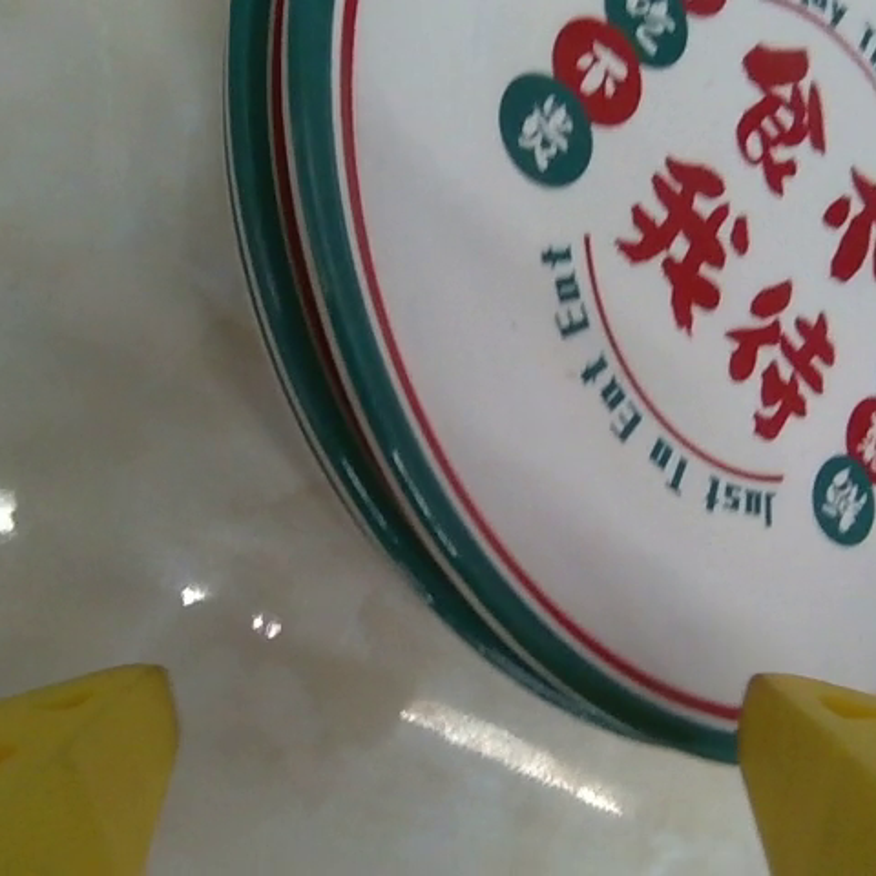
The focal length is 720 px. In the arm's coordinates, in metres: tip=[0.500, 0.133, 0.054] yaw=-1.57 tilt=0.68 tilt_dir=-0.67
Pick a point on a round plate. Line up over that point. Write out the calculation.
Round plate: at (679, 274)
Going straight down, the gripper lands at: (368, 652)
Error right in the picture ≈ 0.040 m
Error up in the picture ≈ 0.063 m
Picture right, in the arm's axes = (cos(yaw), sin(yaw)) = (cos(-1.57), sin(-1.57)) = (0.001, -1.000)
Picture up, in the arm's axes = (-sin(yaw), cos(yaw)) = (1.000, 0.001)
Move = error right × picture right + error up × picture up = 0.040 × (0.001, -1.000) + 0.063 × (1.000, 0.001) = (0.063, -0.040) m
Goal = tip + move = (0.500, 0.133) + (0.063, -0.040) = (0.563, 0.093) m
Length of the move = √(0.063² + (-0.040)²) = 0.075 m
Lined up before moving (within 0.02 m)? 0.075 ≥ 0.02, so no
